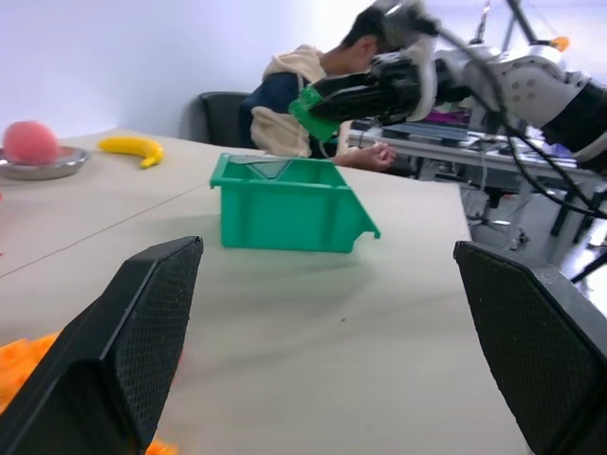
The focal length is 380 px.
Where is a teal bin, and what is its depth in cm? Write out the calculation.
Location: (317, 203)
Edge pixels: (221, 200), (362, 206)
Size in pixels = sqrt((362 - 221)**2 + (206 - 200)**2) = 141 px
Actual size ~ 13.8 cm
Distance from the camera = focal length * actual size / size in pixels = 380 * 13.8 / 141 = 37.2 cm
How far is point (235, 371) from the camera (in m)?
0.233
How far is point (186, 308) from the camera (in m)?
0.088
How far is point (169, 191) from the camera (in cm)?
55.9
